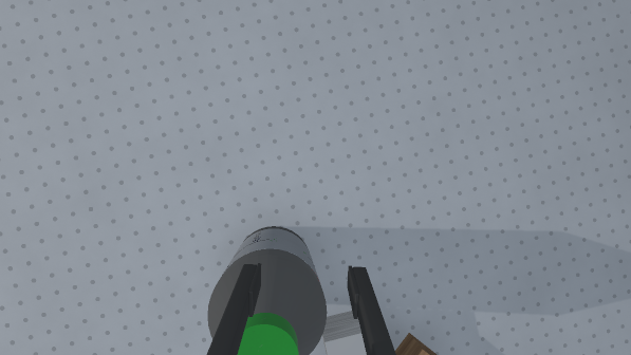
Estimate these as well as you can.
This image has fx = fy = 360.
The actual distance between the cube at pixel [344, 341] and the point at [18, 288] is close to twenty-seven centimetres.
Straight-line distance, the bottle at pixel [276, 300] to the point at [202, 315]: seventeen centimetres.
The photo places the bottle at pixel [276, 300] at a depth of seventeen centimetres.
